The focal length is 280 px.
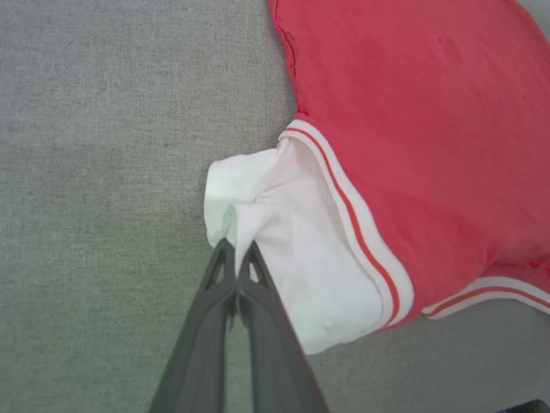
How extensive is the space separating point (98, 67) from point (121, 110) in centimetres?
3.1

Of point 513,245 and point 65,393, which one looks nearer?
point 65,393

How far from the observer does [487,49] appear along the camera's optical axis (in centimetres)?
25.1

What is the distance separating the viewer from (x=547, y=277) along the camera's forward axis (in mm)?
213

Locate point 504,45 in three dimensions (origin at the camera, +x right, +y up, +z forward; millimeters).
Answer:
(206, 145, 260)

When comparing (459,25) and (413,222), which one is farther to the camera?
(459,25)

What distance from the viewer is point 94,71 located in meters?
0.142

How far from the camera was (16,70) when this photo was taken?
130 millimetres

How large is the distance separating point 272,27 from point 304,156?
3.94 inches

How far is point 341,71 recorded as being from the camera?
19.0 cm

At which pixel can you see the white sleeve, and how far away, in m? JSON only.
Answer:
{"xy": [300, 258], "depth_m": 0.137}

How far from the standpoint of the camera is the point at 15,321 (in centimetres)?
11.1

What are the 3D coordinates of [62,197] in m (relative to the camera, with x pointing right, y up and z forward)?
(-0.104, 0.004, 0.125)

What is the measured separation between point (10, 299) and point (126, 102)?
0.112 meters

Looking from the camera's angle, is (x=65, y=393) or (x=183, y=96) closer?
(x=65, y=393)

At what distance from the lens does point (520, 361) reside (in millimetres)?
203

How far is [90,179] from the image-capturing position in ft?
0.427

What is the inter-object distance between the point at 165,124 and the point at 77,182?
0.054 metres
